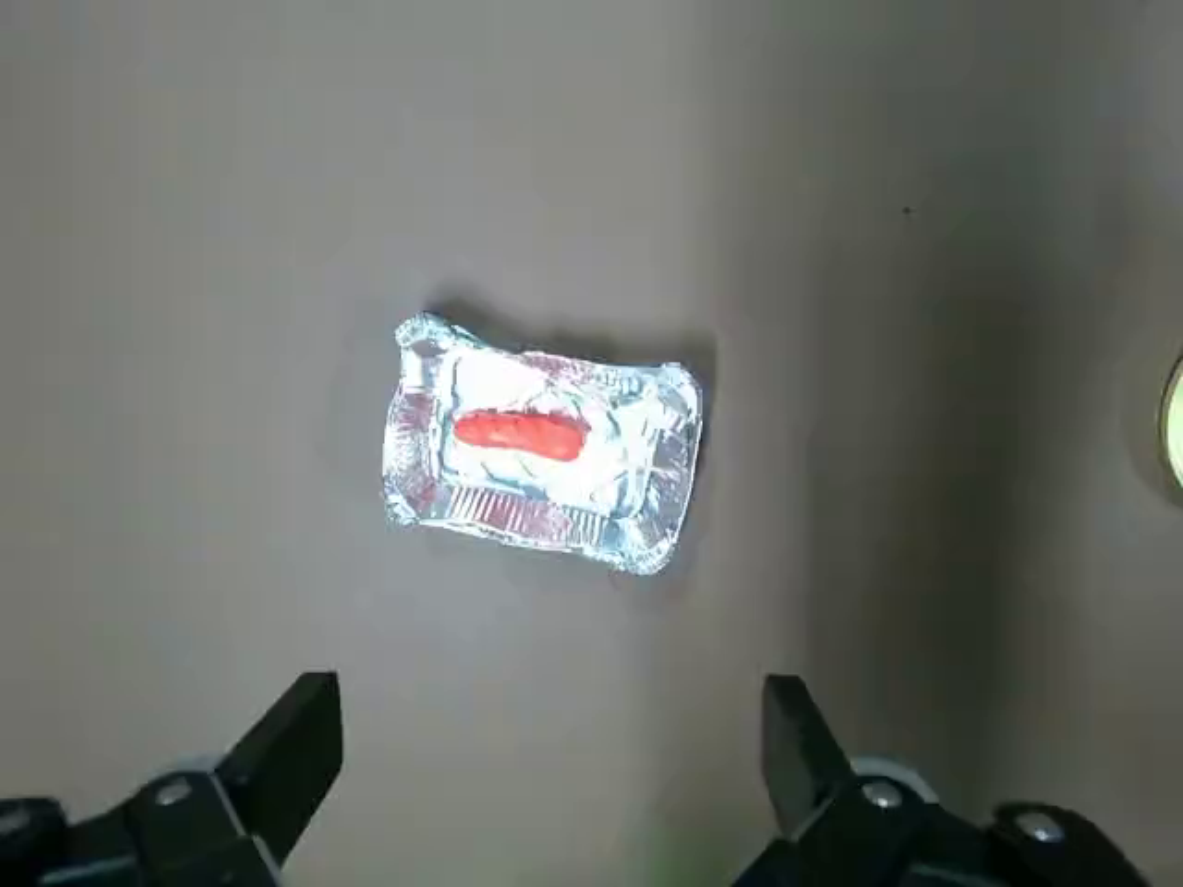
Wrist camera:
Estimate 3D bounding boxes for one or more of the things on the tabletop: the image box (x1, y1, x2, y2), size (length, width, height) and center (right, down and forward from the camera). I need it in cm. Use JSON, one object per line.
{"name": "aluminum foil tray", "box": [383, 314, 702, 575], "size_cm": [21.8, 15.0, 5.0], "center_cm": [-3.5, 0.0, 53.1]}

